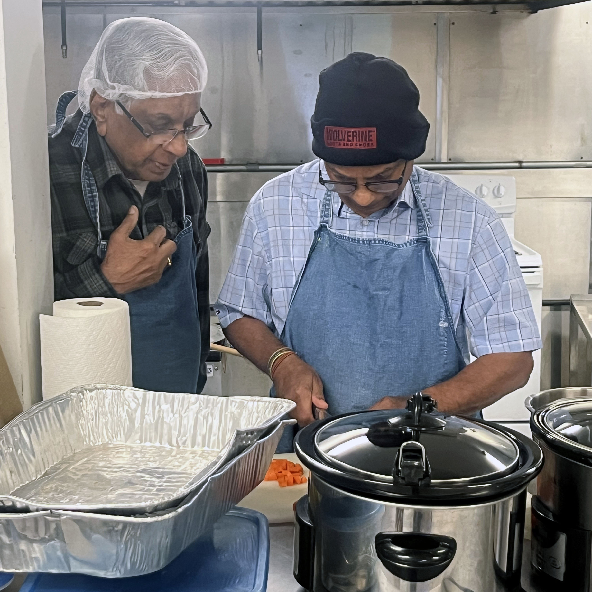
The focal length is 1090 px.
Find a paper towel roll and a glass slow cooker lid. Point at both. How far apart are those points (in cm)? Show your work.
Paper towel roll: at (85, 344), depth: about 172.5 cm
Glass slow cooker lid: at (415, 446), depth: about 134.8 cm
Gap across the image: about 49.2 cm
Depth gap = 172.5 - 134.8 = 37.7 cm
Distance = sqrt(gap across the image^2 + depth gap^2) = sqrt(49.2^2 + 37.7^2) = 62.0 cm
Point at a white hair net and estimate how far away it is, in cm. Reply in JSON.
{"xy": [142, 63], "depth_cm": 206.3}
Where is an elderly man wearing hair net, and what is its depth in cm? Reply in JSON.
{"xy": [138, 195], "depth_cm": 210.2}
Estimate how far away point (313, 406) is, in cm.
210.9
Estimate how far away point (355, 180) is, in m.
2.10
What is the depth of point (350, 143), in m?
2.06
